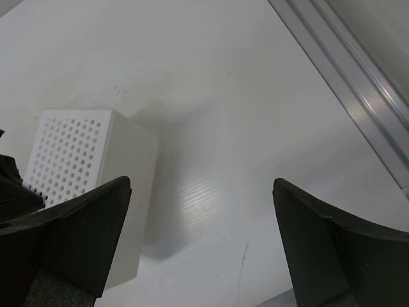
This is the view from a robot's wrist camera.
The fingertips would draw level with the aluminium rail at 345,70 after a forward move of 24.2 centimeters.
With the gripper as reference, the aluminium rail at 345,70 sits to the right.
